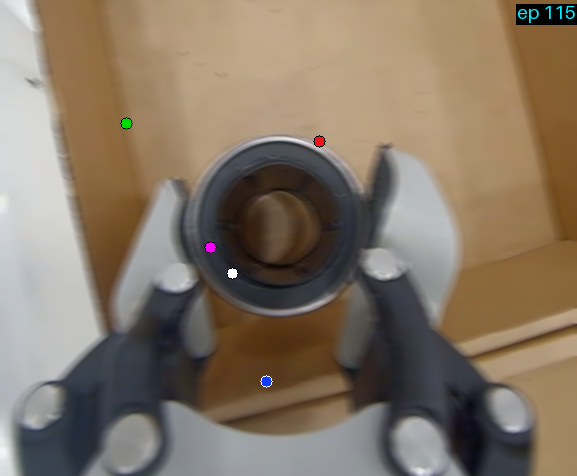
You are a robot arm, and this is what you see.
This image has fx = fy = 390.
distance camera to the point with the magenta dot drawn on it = 109 millimeters
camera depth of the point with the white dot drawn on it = 110 millimeters
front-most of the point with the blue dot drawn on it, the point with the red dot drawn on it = the point with the blue dot drawn on it
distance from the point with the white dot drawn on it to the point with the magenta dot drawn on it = 10 millimeters
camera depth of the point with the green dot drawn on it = 177 millimeters
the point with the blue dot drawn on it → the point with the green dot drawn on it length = 130 millimeters
